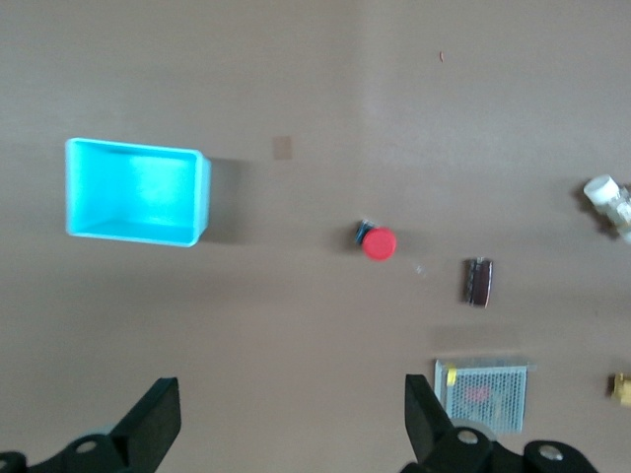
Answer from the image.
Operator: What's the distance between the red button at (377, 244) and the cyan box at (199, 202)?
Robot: 21 centimetres
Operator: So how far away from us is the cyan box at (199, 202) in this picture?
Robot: 44 centimetres
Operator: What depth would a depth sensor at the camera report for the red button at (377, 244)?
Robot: 44 centimetres
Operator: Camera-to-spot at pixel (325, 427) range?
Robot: 56 centimetres
